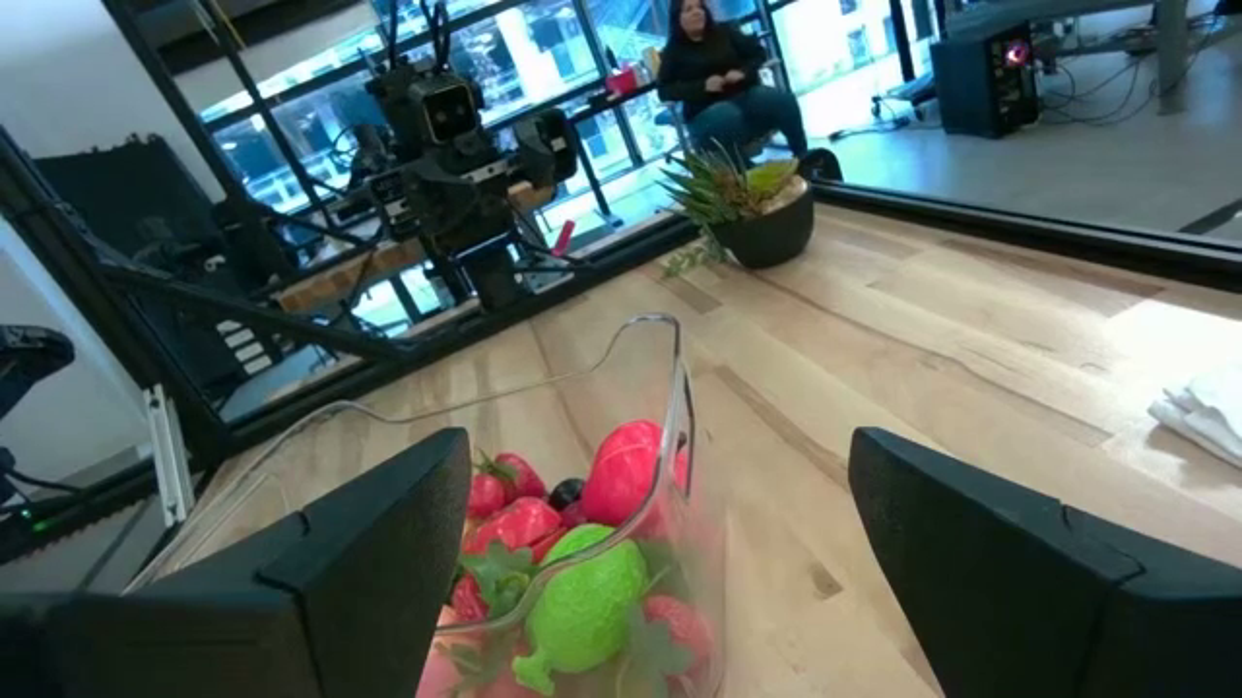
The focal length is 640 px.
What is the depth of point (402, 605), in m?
0.07
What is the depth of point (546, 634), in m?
0.21
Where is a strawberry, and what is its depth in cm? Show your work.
Position in the image: (524, 522)
Edge pixels: (470, 553), (549, 507)
Apparent span = √((549 − 470)² + (553 − 507)²) = 91 px
Actual span ≈ 4.3 cm
Distance from the camera = focal length × actual span / apparent span = 640 × 4.3 / 91 = 30.2 cm
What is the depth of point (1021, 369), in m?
0.34
